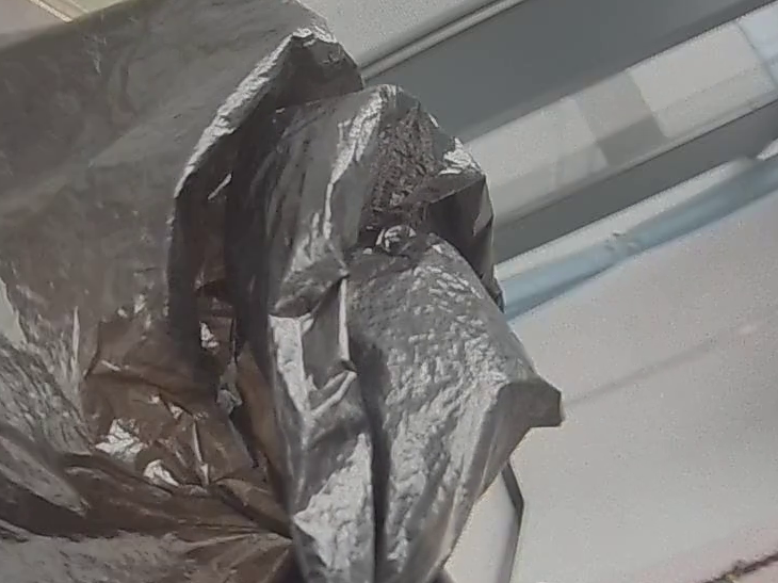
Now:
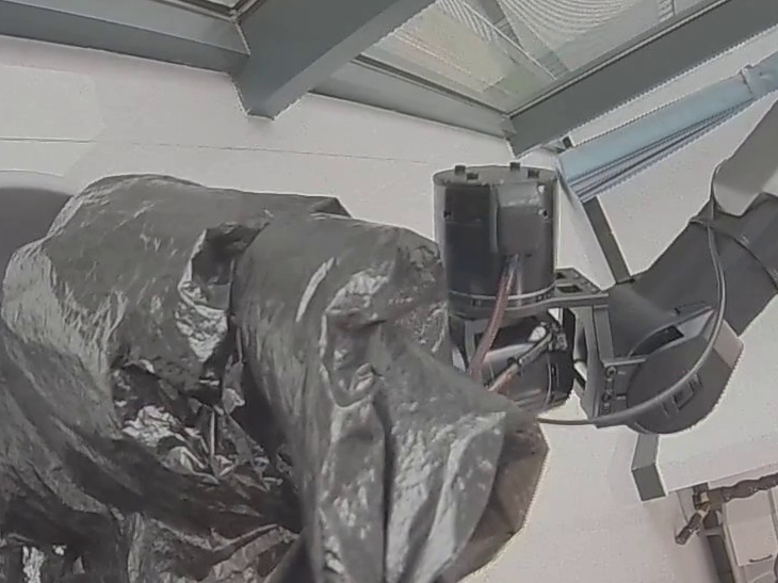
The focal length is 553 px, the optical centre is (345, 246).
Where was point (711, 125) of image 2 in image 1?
[573, 285]
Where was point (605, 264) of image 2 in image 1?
hidden
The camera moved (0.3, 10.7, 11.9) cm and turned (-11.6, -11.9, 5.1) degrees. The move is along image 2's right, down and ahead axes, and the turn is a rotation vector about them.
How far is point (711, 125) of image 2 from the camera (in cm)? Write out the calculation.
Match in image 1: (573, 285)
Lens distortion: too large to triangulate
Depth by eye ≈ 231.0 cm
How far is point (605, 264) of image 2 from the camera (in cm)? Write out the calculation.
Match in image 1: hidden, so can't triangulate
Depth by eye ≈ 270.4 cm
